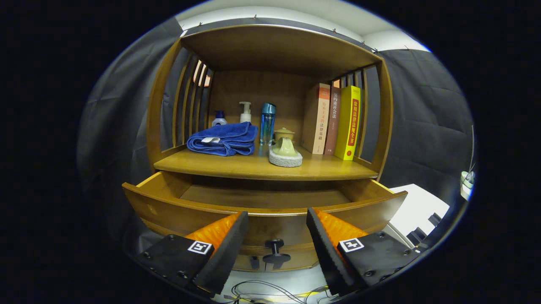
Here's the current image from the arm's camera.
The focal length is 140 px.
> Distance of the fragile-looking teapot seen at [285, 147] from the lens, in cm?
Around 30.2 cm.
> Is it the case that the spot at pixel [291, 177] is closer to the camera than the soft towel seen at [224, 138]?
Yes.
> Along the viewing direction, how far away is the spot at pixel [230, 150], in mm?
Around 332 mm.
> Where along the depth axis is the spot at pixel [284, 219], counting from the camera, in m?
Around 0.144 m.
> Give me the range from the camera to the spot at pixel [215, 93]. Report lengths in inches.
Around 19.5 in.
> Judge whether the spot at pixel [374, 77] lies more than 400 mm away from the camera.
Yes.
